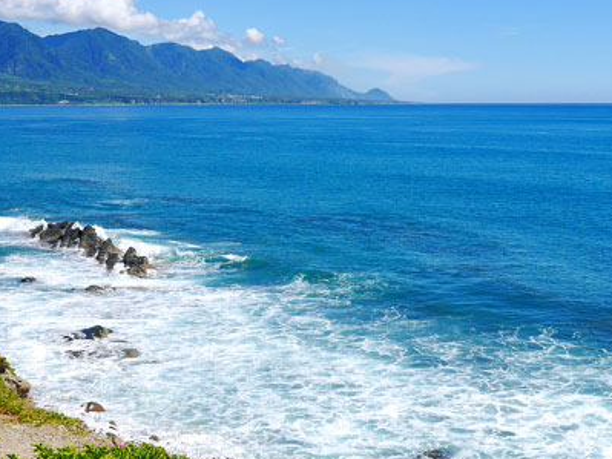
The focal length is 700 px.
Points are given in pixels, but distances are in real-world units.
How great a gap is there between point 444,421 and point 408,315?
39.0 ft

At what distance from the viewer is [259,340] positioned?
117 feet

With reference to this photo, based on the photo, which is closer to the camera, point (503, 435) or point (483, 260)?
point (503, 435)

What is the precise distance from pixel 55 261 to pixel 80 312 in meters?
12.3

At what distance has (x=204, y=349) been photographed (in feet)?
112

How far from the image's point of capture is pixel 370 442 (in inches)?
1022

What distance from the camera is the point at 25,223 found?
62.1 metres

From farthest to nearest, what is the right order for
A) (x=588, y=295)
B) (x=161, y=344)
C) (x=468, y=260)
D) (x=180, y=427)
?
(x=468, y=260) → (x=588, y=295) → (x=161, y=344) → (x=180, y=427)

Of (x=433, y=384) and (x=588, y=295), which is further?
(x=588, y=295)

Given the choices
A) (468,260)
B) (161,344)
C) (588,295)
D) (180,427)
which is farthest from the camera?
(468,260)

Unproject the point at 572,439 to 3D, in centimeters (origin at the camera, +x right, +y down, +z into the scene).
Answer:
(980, 776, 2657)

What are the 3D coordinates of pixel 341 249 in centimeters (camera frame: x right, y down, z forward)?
(262, 153, 5349)

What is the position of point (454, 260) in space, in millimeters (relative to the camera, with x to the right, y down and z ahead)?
(10434, 2178, 50134)

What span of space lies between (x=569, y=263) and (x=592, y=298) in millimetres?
7665

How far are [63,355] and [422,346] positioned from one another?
1745 centimetres

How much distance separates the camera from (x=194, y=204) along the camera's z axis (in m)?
71.6

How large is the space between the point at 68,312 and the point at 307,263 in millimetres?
17377

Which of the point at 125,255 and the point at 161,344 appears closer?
the point at 161,344

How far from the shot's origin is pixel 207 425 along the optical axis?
1054 inches

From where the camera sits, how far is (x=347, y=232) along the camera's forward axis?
59245 mm

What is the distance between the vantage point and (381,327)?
3739 centimetres

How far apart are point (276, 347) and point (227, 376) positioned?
4036 millimetres

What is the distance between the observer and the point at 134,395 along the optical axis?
95.5 feet
